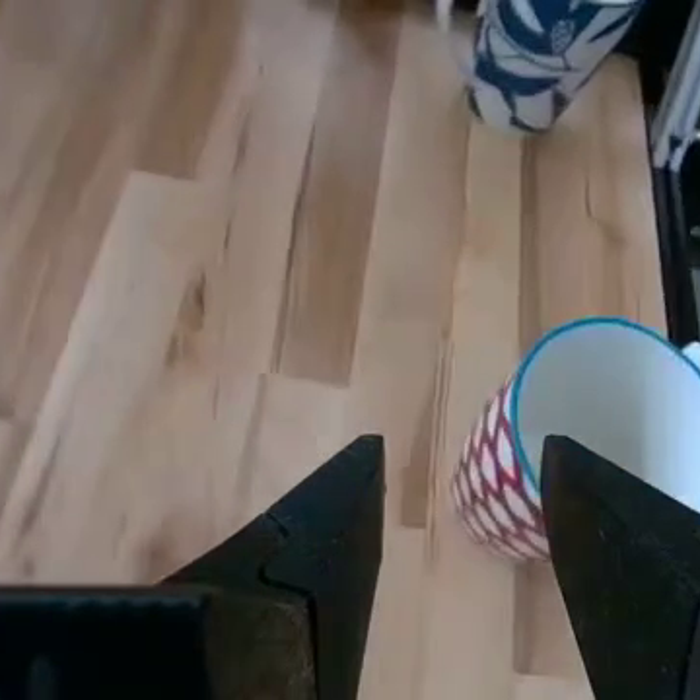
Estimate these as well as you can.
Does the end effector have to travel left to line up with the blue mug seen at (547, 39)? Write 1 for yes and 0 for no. 0
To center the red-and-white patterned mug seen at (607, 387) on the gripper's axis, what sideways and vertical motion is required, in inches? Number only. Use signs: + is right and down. 2.3, 1.3
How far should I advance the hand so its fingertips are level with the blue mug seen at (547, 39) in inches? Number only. 11.2
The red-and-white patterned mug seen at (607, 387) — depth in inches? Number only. 9.0
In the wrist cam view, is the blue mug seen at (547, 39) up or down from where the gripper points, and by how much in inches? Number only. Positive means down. -4.0
